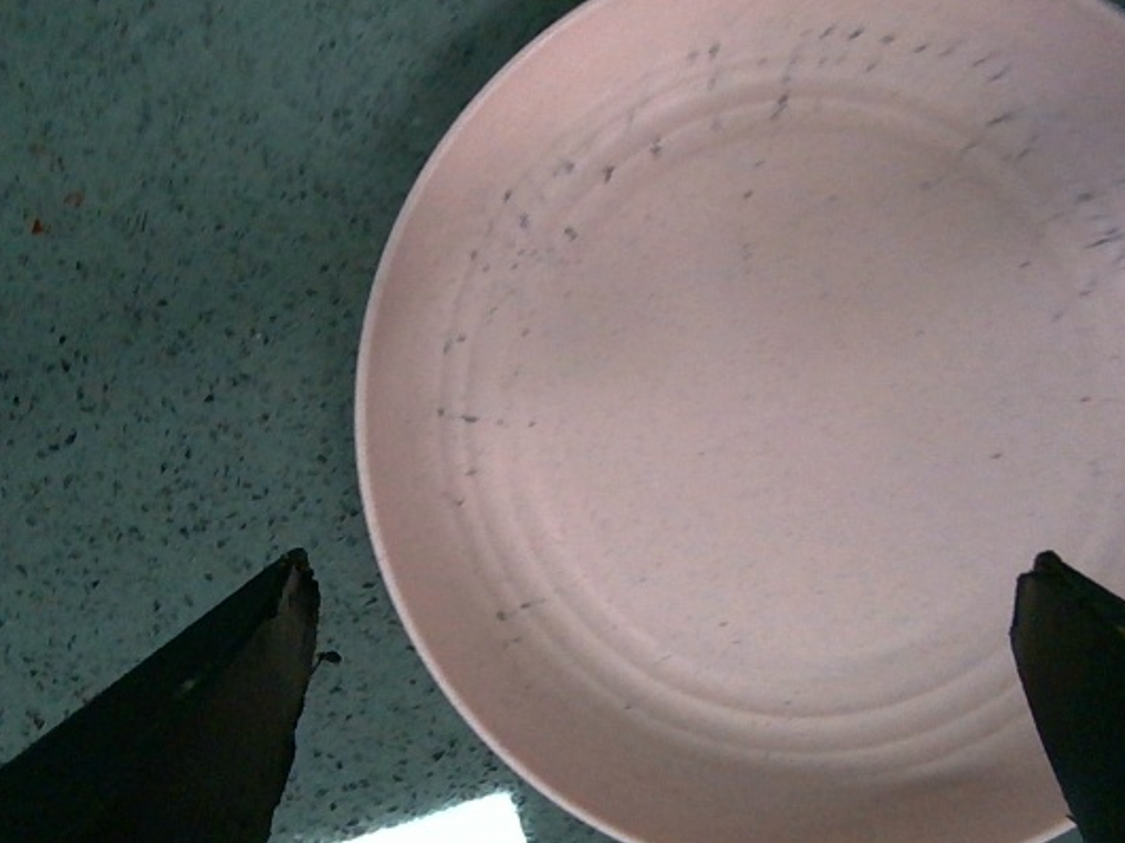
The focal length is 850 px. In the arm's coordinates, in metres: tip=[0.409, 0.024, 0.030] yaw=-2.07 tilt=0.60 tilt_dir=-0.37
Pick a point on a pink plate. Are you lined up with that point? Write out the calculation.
Pink plate: pixel (824, 287)
Where the gripper would land if lowered straight down: (649, 518)
Gap right in the image ~ 0.045 m
Gap up in the image ~ 0.061 m
Image right, in the arm's axes = (cos(yaw), sin(yaw)) = (cos(-2.07), sin(-2.07)) = (-0.479, -0.878)
Image up, in the arm's axes = (-sin(yaw), cos(yaw)) = (0.878, -0.479)
Move = gap right * image right + gap up * image up = 0.045 * (-0.479, -0.878) + 0.061 * (0.878, -0.479) = (0.032, -0.069) m
Target = tip + move = (0.409, 0.024) + (0.032, -0.069) = (0.441, -0.045) m
Length of the move = sqrt(0.032**2 + (-0.069)**2) = 0.076 m
Lined up (within 0.02 m)? 0.076 >= 0.02, so no
